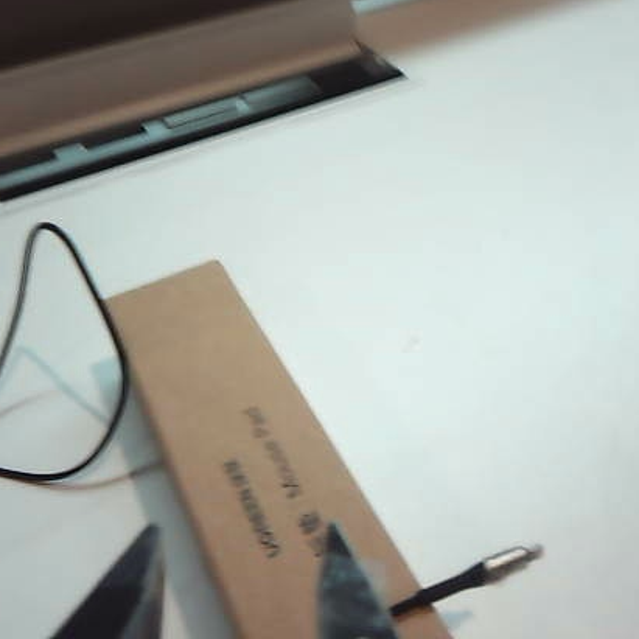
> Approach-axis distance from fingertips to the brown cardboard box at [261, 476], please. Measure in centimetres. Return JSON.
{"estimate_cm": 15.2}
